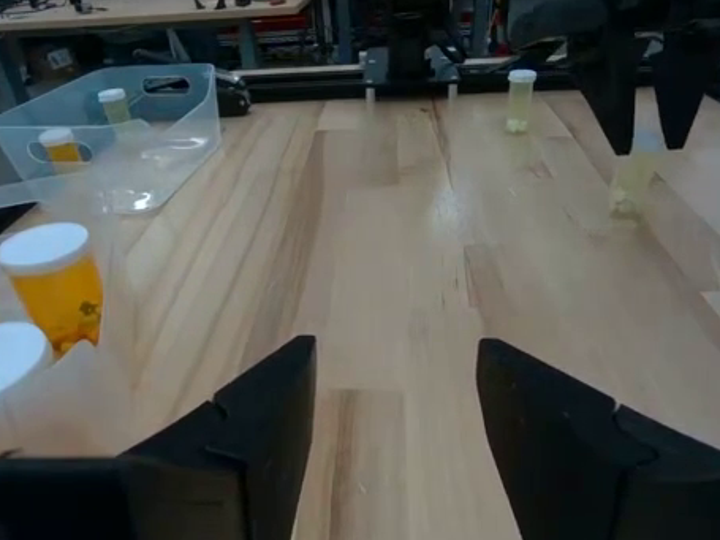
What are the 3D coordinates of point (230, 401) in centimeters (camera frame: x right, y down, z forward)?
(-1.9, 1.9, 7.4)

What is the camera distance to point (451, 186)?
460 millimetres

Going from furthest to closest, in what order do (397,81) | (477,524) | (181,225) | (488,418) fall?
(397,81) > (181,225) > (477,524) > (488,418)

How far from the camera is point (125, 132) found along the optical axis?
1.397ft

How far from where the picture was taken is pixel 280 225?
0.42 m

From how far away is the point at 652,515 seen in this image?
0.177 feet

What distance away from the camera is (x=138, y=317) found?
33.3 cm

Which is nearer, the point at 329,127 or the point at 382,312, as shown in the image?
the point at 382,312

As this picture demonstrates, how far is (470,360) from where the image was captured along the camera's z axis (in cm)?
28.7

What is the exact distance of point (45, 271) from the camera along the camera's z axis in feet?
0.86

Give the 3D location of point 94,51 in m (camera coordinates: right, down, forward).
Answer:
(-1.838, -1.509, 3.533)

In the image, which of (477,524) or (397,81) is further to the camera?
(397,81)

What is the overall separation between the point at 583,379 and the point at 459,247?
139 mm

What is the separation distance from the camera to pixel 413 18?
63.5 cm

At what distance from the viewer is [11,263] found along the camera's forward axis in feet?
0.85

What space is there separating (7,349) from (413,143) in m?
0.43

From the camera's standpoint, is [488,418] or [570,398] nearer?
[570,398]

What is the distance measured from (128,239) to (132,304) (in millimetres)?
94

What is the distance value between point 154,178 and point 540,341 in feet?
1.15

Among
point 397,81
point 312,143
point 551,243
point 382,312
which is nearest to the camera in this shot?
point 382,312

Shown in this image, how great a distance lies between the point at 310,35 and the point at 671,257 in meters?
3.44

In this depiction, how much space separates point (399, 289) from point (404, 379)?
0.08 metres

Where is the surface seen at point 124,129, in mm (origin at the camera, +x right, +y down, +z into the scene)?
(-195, -117, 424)
